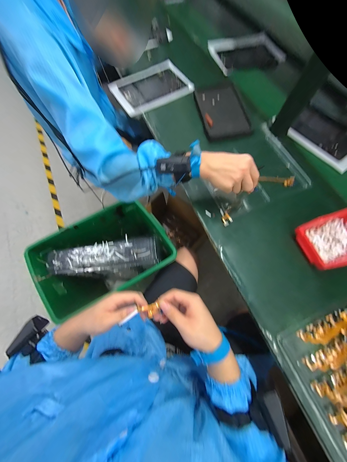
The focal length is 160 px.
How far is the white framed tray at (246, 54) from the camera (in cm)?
71.9
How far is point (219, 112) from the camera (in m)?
0.552
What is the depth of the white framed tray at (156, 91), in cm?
63.6
